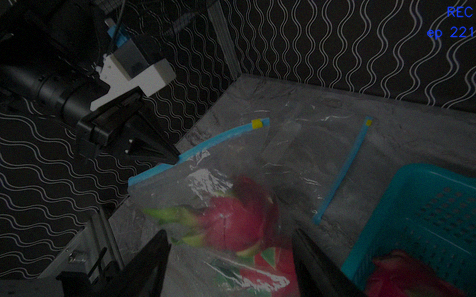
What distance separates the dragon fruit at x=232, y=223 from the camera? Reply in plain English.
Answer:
Along the camera's viewing axis, the dragon fruit at x=232, y=223 is 22.6 centimetres out.
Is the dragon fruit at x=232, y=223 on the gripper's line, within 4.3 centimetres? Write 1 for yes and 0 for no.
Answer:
0
